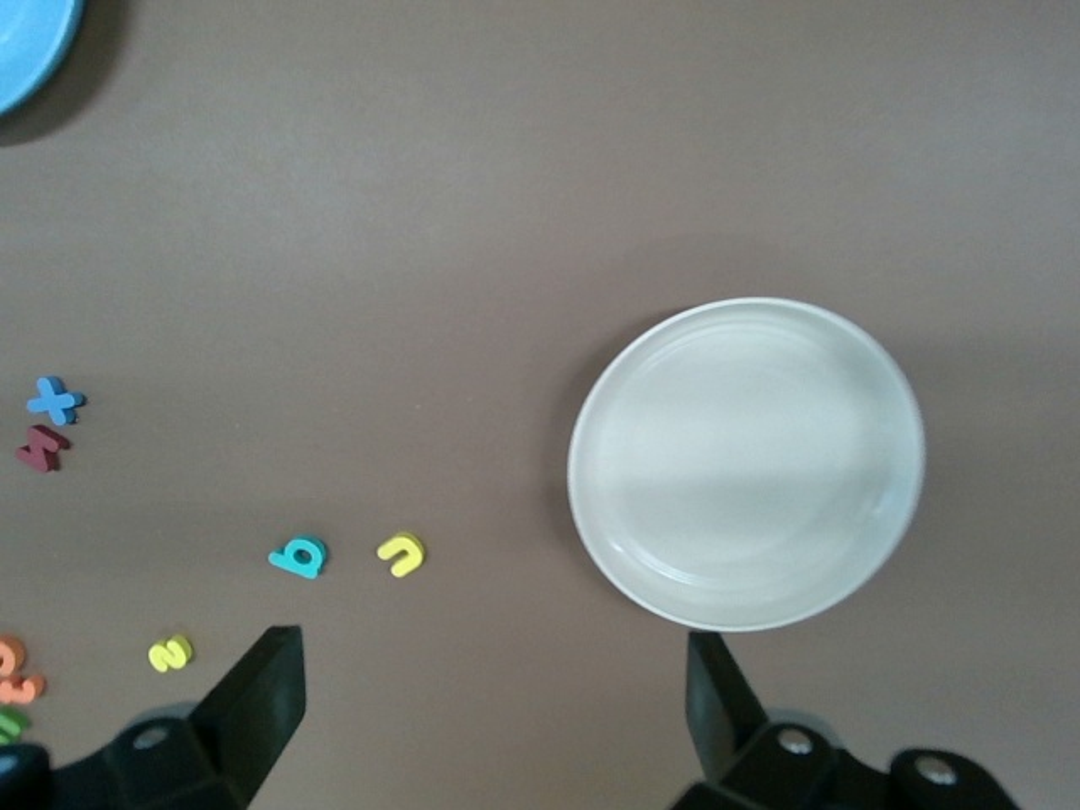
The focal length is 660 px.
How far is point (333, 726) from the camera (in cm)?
44.6
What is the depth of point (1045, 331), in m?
0.372
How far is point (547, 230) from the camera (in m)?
0.368
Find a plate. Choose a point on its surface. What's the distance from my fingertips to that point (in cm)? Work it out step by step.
Where the fingertips would meet: at (501, 645), depth ≈ 16.4 cm
Plate: at (745, 476), depth ≈ 39.2 cm
Ahead = object depth - fingertip depth = 39.2 - 16.4 = 22.8 cm
Right of the fingertips ≈ 13.1 cm
Down from the fingertips ≈ -1.8 cm
Straight-line distance = √(ahead² + right² + down²) = √(22.8² + 13.1² + (-1.8)²) = 26.4 cm
